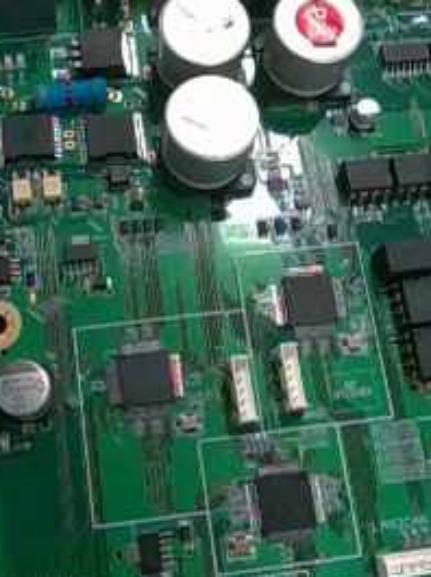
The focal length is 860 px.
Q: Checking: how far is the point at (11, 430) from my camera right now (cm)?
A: 15.4
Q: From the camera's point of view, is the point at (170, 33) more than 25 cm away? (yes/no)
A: no
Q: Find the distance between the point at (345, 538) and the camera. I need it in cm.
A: 15.7
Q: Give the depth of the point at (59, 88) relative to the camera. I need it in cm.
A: 16.9
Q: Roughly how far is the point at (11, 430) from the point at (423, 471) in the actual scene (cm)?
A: 7.5
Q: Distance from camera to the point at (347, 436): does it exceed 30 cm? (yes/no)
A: no
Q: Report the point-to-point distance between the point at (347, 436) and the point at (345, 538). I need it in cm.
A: 1.8
